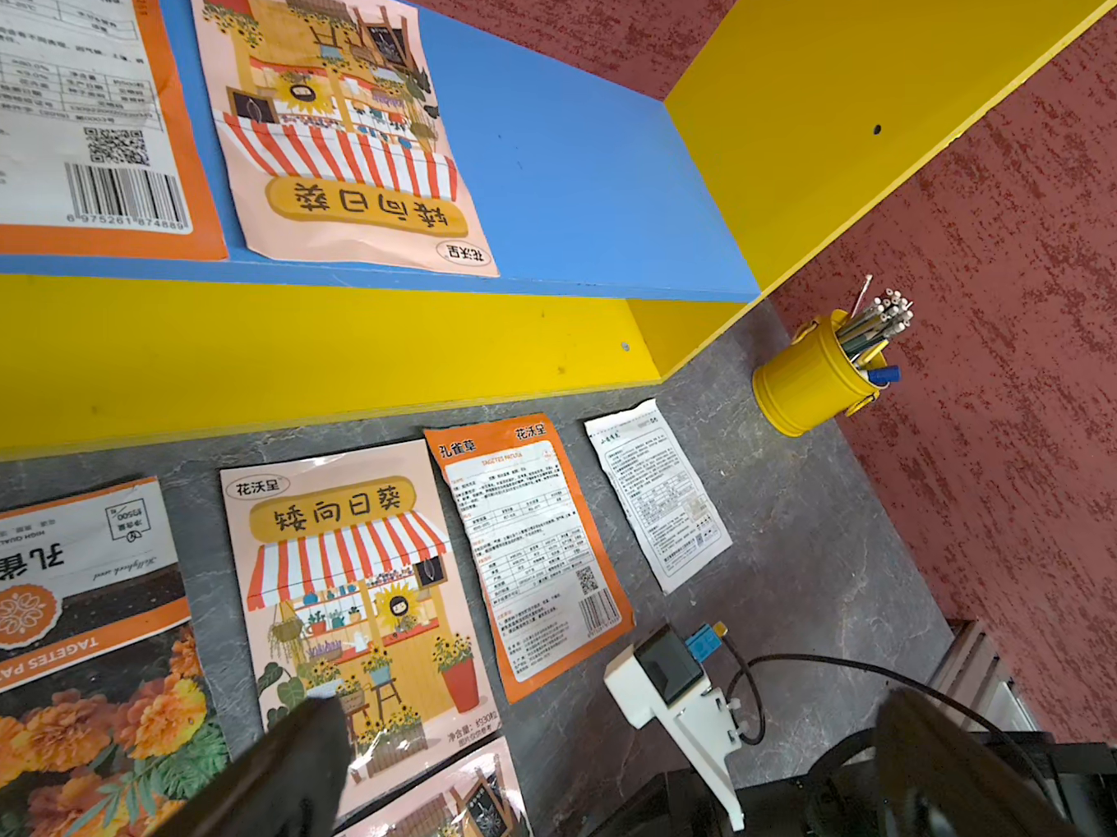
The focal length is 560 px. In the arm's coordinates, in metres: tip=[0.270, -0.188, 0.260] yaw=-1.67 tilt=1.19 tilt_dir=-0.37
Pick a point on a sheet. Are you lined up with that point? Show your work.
Sheet: at (546, 576)
Going straight down, the gripper lands at: (310, 799)
Offset right in the picture: about 0.114 m
Offset up in the picture: about 0.124 m
Picture right, in the arm's axes = (cos(yaw), sin(yaw)) = (cos(-1.67), sin(-1.67)) = (-0.099, -0.995)
Picture up, in the arm's axes = (-sin(yaw), cos(yaw)) = (0.995, -0.099)
Move = offset right * picture right + offset up * picture up = 0.114 * (-0.099, -0.995) + 0.124 * (0.995, -0.099) = (0.112, -0.126) m
Target = tip + move = (0.270, -0.188) + (0.112, -0.126) = (0.382, -0.314) m
Distance to move = sqrt(0.112^2 + (-0.126)^2) = 0.169 m
Lined up (within 0.02 m)? 0.169 >= 0.02, so no
